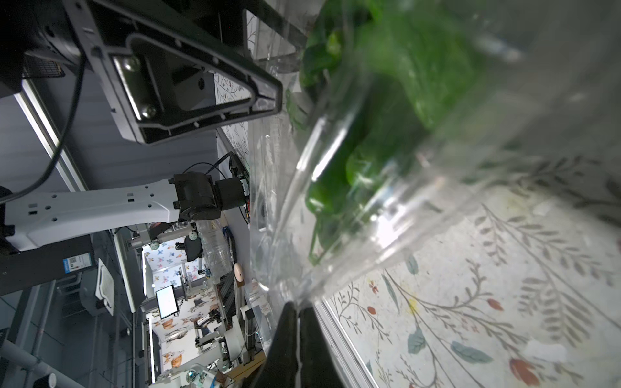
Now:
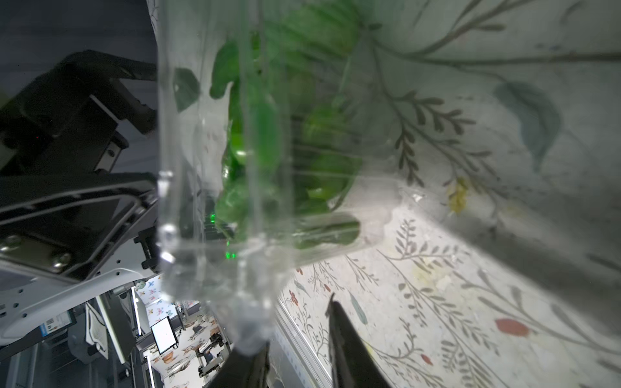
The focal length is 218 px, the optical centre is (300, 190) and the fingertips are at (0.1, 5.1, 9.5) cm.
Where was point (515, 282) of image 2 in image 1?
out of view
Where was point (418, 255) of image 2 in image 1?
[515, 179]
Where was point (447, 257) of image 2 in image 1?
[561, 173]
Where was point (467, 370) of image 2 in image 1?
[554, 310]
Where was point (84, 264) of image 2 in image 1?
[161, 129]
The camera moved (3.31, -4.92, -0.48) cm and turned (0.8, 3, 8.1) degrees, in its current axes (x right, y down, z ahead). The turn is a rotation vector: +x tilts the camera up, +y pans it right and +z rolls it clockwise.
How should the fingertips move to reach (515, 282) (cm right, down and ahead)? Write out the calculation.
Same point in image 1: out of view, so can't triangulate
Estimated depth ≈ 8.2 cm
Right of the camera ≈ 8.2 cm
Down from the camera ≈ 3.3 cm
From the fingertips = (right, down, depth) - fingertips = (8.2, 3.3, 8.2) - (0.1, 5.1, 9.5) = (8.1, -1.8, -1.3) cm
Would closing now pinch that exact spot? no
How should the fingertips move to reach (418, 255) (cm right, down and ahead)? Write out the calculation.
Same point in image 1: (515, 179)
Lens distortion: small
Without the rotation = (515, 179) rotated by (-0.8, -3, -8.1) degrees = (490, 155)
Disparity in y = 155 - 255 = -100 px
Pixels from centre = 155 - 190 = -35 px
Depth = (focal length * move down - pixels from centre * move ahead) / disparity = (218 * (-4.92) - (-35) * (-0.48)) / (-100) = (-1072.56 - 16.8) / (-100) = -1089.36 / (-100) = 10.9 cm
Right of the camera ≈ 5.9 cm
Down from the camera ≈ 3.1 cm
From the fingertips = (right, down, depth) - fingertips = (5.9, 3.1, 10.9) - (0.1, 5.1, 9.5) = (5.8, -2.0, 1.4) cm
Would closing now pinch that exact spot? no
